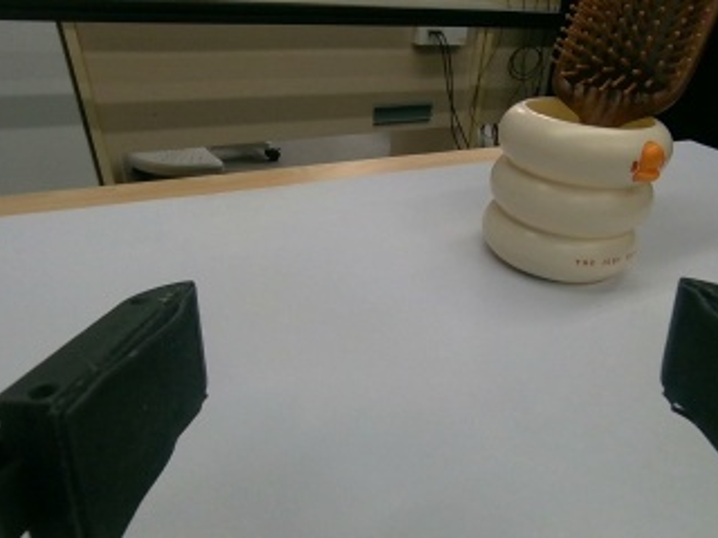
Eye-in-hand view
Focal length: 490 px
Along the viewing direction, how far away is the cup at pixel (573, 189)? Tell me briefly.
The cup at pixel (573, 189) sits about 27.8 centimetres away.
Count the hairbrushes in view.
one
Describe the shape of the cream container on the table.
round, like three stacked rings
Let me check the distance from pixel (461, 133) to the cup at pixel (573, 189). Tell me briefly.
They're about 151.3 centimetres apart.
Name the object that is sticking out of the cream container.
a brown hairbrush
